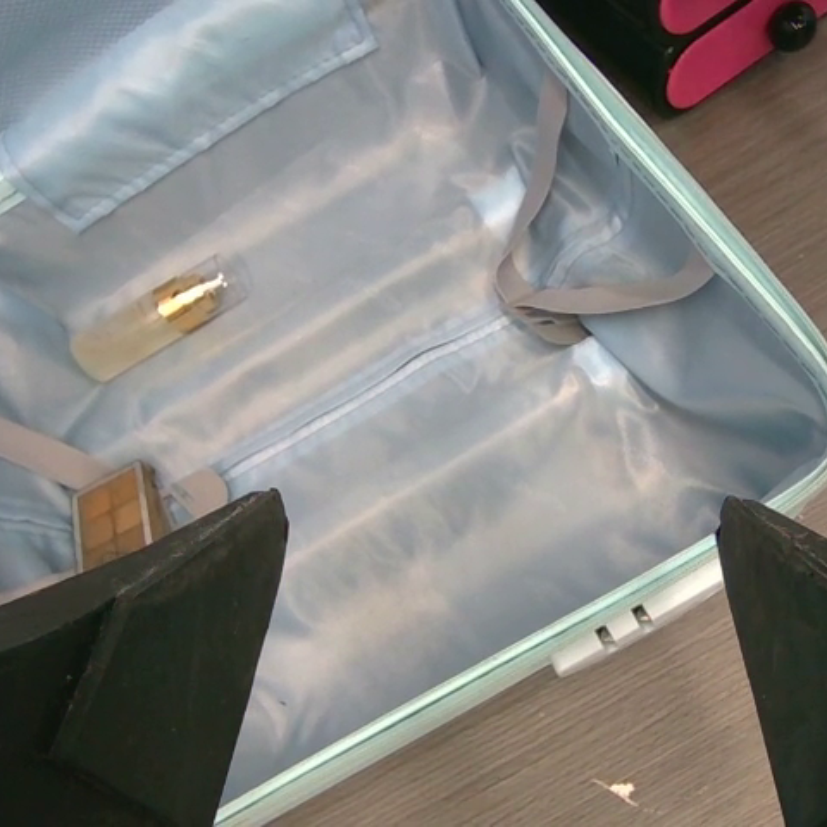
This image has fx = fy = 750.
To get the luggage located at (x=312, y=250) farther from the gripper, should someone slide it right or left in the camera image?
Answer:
left
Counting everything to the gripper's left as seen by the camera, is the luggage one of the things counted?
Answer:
yes
